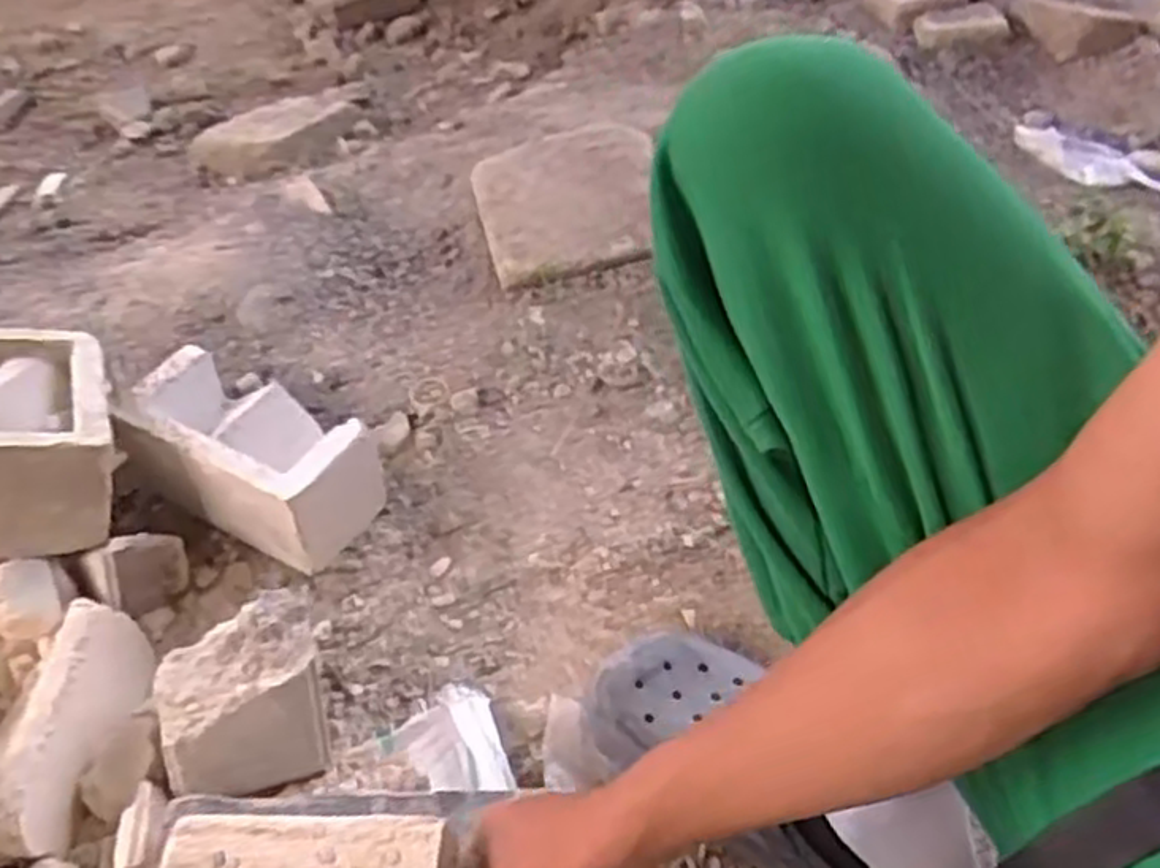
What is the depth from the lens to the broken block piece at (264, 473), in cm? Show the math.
Edges: (131, 388), (372, 521)
Real size parallel to the image plane ~ 23.3 cm
Size in the image = sqrt((372 - 131)**2 + (521 - 388)**2) = 275 px
Focal length ~ 1010 px
Distance from the camera = focal length * real size / size in the image = 1010 * 23.3 / 275 = 85.6 cm
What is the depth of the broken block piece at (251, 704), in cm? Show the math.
Edges: (261, 593), (260, 792)
Real size parallel to the image plane ~ 13.9 cm
Size in the image = sqrt((261 - 260)**2 + (792 - 593)**2) = 199 px
Distance from the camera = focal length * real size / size in the image = 1010 * 13.9 / 199 = 70.5 cm
